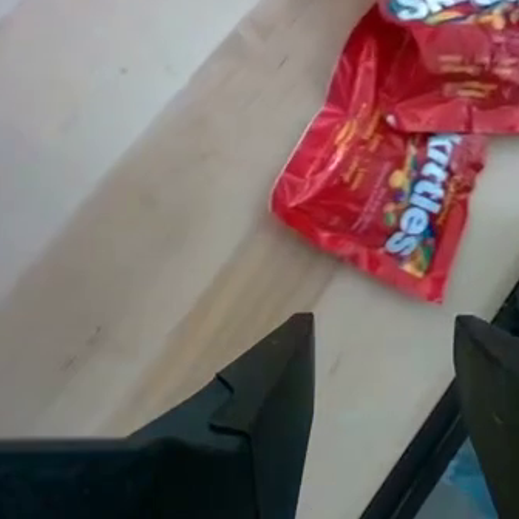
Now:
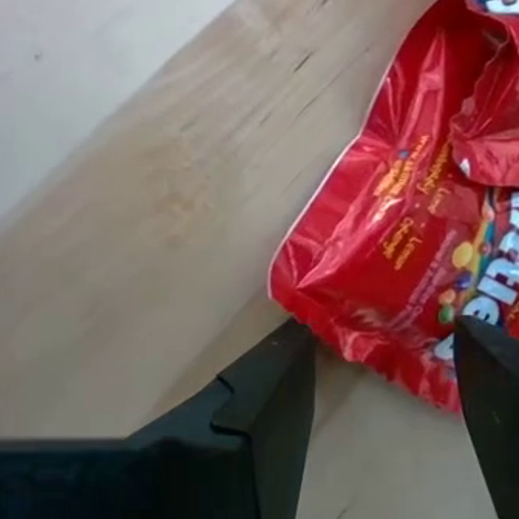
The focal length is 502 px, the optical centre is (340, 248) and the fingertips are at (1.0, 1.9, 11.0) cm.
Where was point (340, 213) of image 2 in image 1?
[314, 157]
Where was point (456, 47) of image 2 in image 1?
[381, 43]
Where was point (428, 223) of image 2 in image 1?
[371, 159]
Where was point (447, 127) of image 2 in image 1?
[378, 96]
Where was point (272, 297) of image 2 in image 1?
[274, 213]
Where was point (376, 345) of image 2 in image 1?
[346, 243]
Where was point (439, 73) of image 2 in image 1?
[372, 61]
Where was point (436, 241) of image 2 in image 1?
[377, 171]
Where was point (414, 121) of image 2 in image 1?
[357, 94]
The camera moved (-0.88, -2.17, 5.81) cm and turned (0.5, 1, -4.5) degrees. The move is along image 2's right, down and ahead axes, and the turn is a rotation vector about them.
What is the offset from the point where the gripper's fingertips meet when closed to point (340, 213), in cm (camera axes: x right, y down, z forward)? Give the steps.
Match in image 1: (314, 157)
Lens distortion: small
With the camera's turn undone = (314, 157) rotated by (-0.5, -1, 4.5) degrees = (312, 159)
Shift in y = 159 - 213 = -54 px
Pixels from centre = 159 - 248 = -89 px
Depth = (focal length · move down - pixels from centre · move ahead) / shift = (502 · (-2.17) - (-89) · 5.81) / (-54) = (-1089.34 - (-517.09)) / (-54) = -572.25 / (-54) = 10.6 cm
Right of the camera = (x - centre x) · depth / focal length = (340 - 340) · 10.6 / 502 = 0.0 cm
Down from the camera = (y - centre y) · depth / focal length = (213 - 248) · 10.6 / 502 = -0.7 cm
From the fingertips = (right, down, depth) - fingertips = (0.0, -0.7, 10.6) - (1.0, 1.9, 11.0) = (-1.0, -2.6, -0.4) cm
Would the fingertips close on that exact spot? no
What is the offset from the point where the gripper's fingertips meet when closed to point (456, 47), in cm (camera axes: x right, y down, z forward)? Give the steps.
Match in image 1: (381, 43)
Lens distortion: small
With the camera's turn undone = (381, 43) rotated by (-0.5, -1, 4.5) degrees = (388, 52)
Shift in x = 388 - 456 = -68 px
Pixels from centre = 388 - 340 = 48 px
Depth = (focal length · move right - pixels from centre · move ahead) / shift = (502 · (-0.88) - 48 · 5.81) / (-68) = (-441.76 - 278.88) / (-68) = -720.64 / (-68) = 10.6 cm
Right of the camera = (x - centre x) · depth / focal length = (456 - 340) · 10.6 / 502 = 2.4 cm
Down from the camera = (y - centre y) · depth / focal length = (47 - 248) · 10.6 / 502 = -4.2 cm
From the fingertips = (right, down, depth) - fingertips = (2.4, -4.2, 10.6) - (1.0, 1.9, 11.0) = (1.4, -6.1, -0.4) cm
Would the fingertips close on that exact spot? no
